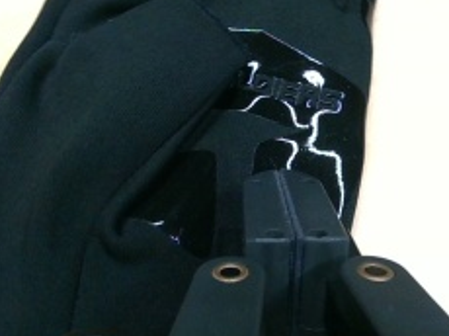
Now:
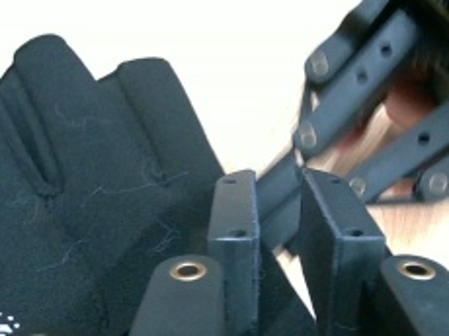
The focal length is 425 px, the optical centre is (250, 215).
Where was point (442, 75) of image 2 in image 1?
out of view
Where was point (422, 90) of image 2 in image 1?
out of view
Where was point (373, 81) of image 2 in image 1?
out of view
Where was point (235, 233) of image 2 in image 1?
moved
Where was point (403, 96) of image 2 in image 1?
out of view
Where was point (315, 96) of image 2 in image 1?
out of view
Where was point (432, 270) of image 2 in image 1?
on the gripper
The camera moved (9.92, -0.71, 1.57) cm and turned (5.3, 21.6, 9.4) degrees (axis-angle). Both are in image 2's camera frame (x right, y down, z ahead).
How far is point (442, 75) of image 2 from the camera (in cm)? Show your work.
Same point in image 1: out of view, so can't triangulate
Estimated depth ≈ 13.2 cm
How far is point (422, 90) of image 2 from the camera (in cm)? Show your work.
Same point in image 1: out of view, so can't triangulate
Estimated depth ≈ 14.3 cm
